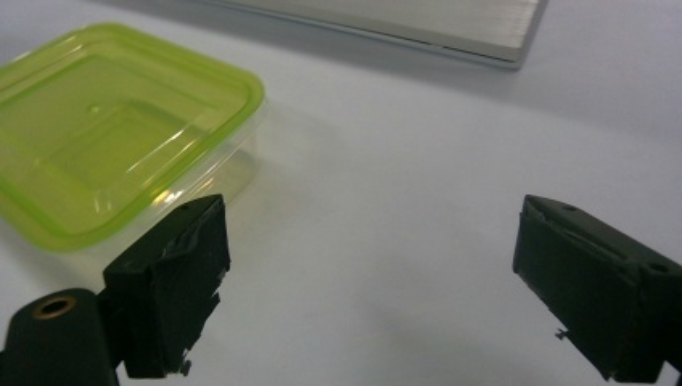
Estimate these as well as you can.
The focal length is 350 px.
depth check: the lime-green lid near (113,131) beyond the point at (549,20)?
No

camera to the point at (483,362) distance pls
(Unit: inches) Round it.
5 in

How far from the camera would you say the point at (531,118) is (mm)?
214 mm

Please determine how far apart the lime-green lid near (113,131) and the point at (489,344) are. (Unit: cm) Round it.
25 cm

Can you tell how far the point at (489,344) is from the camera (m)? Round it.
0.14 m

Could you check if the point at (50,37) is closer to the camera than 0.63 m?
Yes

